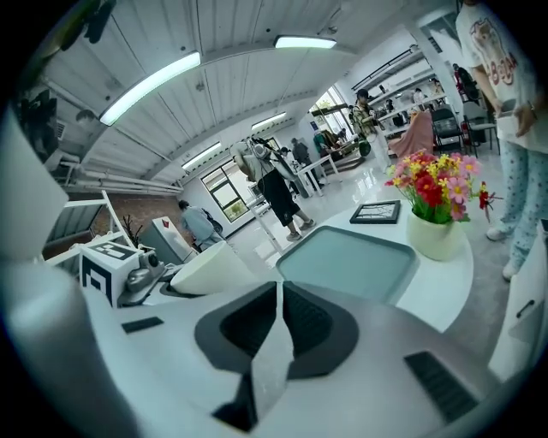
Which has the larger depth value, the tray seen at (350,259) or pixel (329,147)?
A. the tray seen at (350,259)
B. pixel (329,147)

B

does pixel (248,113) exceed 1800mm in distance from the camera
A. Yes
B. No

A

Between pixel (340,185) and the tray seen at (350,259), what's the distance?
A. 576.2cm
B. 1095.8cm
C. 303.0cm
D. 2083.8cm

C

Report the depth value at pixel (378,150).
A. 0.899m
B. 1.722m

B

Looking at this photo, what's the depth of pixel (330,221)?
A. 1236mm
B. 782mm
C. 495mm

C

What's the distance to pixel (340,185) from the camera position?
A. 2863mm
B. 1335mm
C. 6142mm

A

